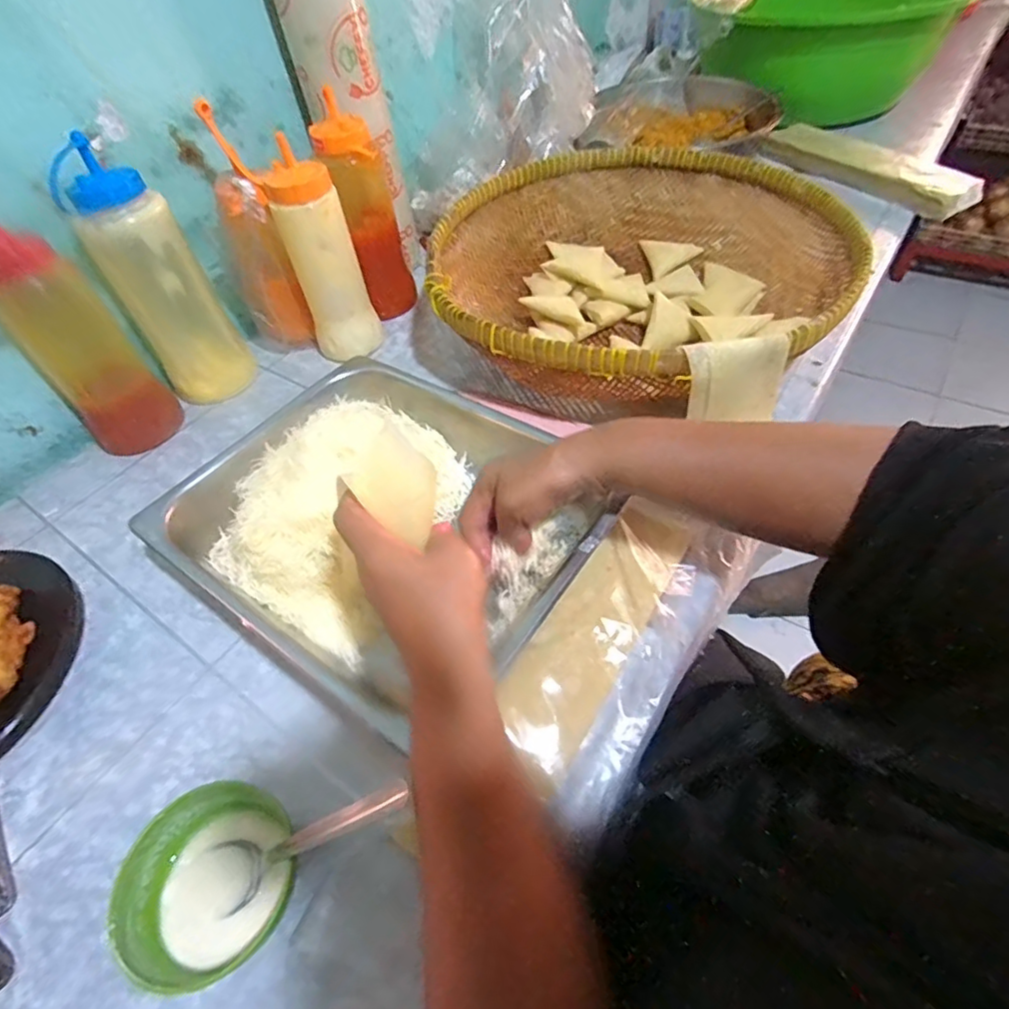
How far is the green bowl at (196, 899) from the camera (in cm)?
32.1
